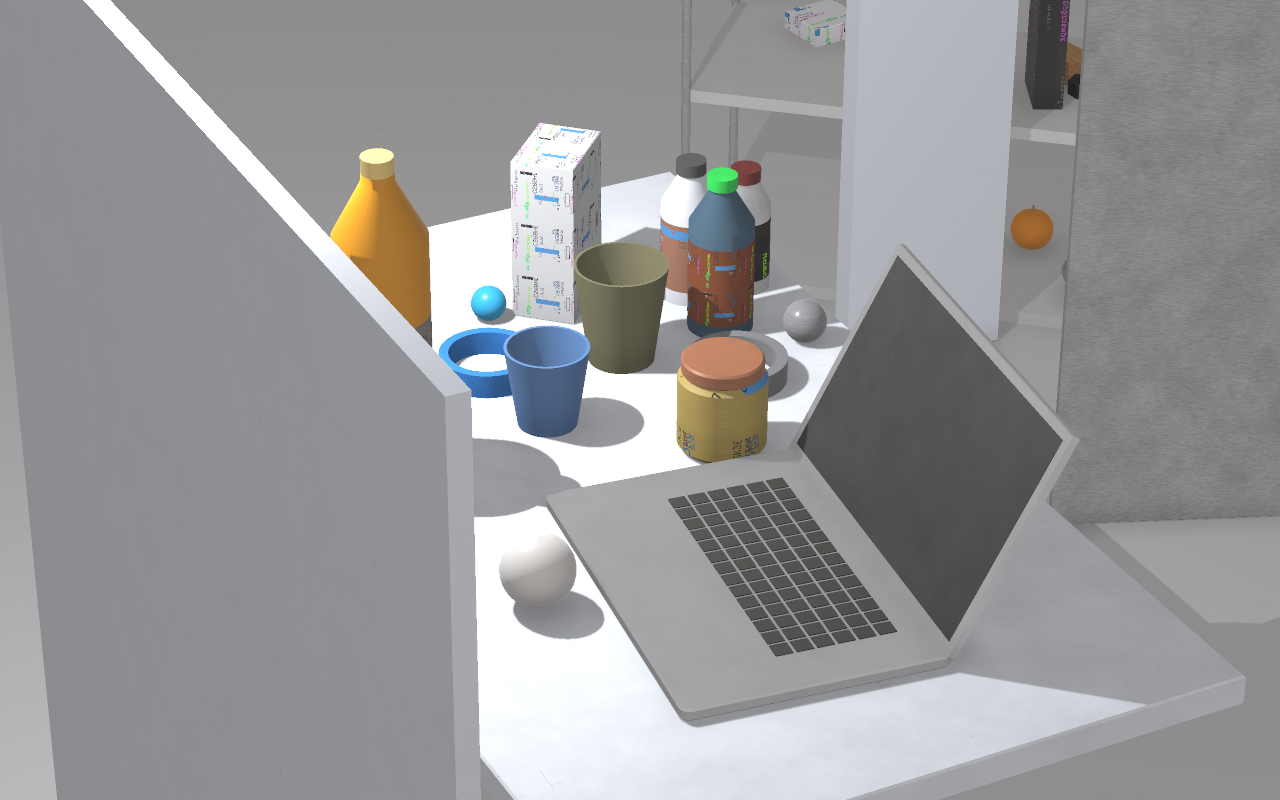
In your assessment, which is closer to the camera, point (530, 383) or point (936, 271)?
point (530, 383)

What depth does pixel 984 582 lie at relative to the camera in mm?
2987

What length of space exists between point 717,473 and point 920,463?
0.227m

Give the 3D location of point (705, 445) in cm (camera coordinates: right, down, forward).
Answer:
(6.0, 4.2, 327.7)

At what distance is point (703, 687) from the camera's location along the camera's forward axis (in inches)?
116.68

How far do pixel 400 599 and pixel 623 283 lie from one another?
0.865 metres

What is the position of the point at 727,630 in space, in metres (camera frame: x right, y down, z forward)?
(0.074, 0.196, 3.036)

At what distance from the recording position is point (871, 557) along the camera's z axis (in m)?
3.135

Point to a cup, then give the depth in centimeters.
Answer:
(547, 378), 328.7 centimeters

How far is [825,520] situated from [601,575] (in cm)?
21.9

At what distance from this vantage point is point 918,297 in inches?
125.01

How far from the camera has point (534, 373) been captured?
10.778 feet

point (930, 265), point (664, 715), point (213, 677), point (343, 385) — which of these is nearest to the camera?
point (343, 385)

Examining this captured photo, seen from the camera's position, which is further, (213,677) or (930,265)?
(930,265)

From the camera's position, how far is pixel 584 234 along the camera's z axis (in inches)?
137.90

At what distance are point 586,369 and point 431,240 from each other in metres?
0.408

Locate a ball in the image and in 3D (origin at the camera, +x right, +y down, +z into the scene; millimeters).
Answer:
[488,303], at (-149, -95, 3500)

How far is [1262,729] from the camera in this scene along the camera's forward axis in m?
4.132

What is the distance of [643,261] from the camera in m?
3.447
